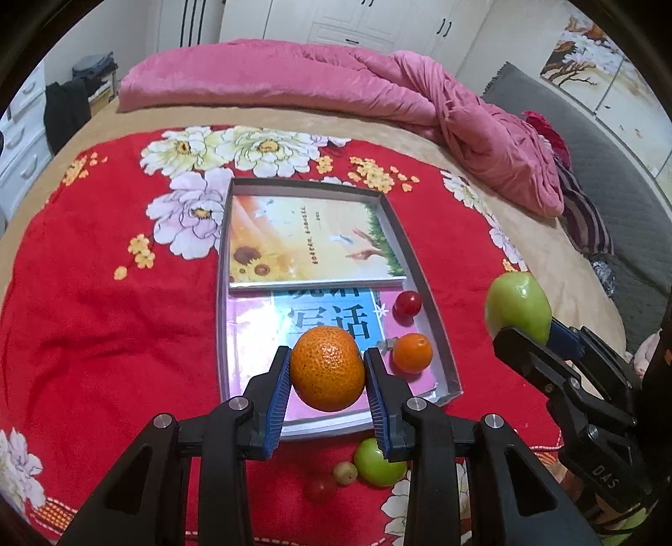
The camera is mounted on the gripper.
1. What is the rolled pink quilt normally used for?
Keeping warm in bed
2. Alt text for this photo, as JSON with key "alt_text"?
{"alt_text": "A robot gripper with fruit and a shallow box of books on a red floral blanket on a bed."}
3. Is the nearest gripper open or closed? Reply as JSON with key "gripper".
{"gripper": "open"}
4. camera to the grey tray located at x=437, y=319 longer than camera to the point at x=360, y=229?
no
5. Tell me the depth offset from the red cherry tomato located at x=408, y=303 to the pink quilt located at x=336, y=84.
approximately 247 mm
